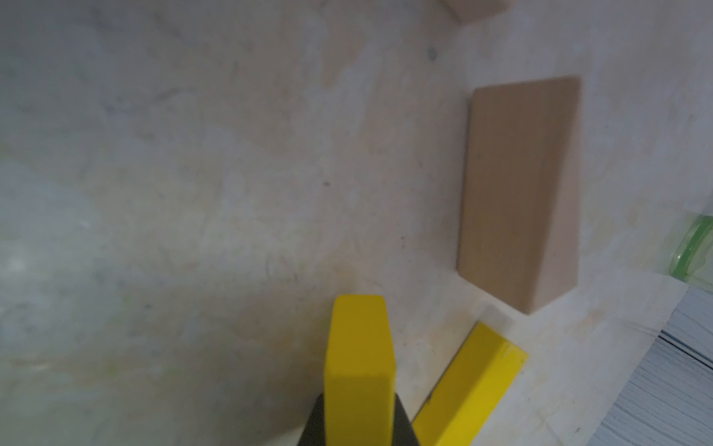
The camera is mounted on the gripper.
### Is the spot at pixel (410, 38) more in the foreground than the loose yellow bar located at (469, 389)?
yes

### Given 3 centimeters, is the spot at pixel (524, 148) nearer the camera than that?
no

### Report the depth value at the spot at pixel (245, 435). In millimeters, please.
about 78 millimeters

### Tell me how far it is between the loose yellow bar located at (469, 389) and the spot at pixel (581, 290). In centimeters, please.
about 11.0 centimeters

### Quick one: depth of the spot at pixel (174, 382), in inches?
about 2.5 inches

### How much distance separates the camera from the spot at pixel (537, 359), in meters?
about 0.168 meters

